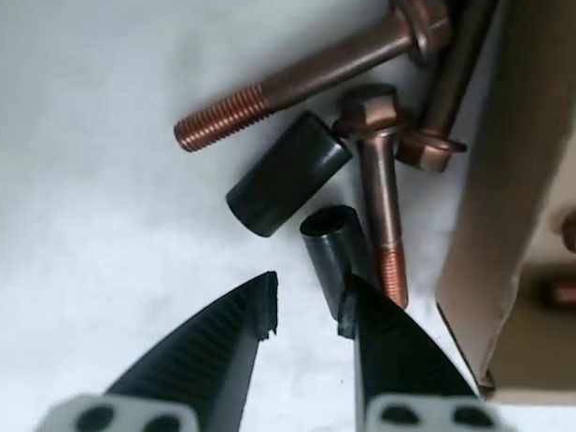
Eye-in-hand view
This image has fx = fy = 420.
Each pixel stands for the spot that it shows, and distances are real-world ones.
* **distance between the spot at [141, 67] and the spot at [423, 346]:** 100 mm.
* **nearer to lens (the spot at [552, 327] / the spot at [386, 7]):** The spot at [386, 7].
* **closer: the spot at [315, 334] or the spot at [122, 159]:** The spot at [122, 159].
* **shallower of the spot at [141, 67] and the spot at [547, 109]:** The spot at [547, 109].
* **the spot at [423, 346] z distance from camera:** 95 mm.
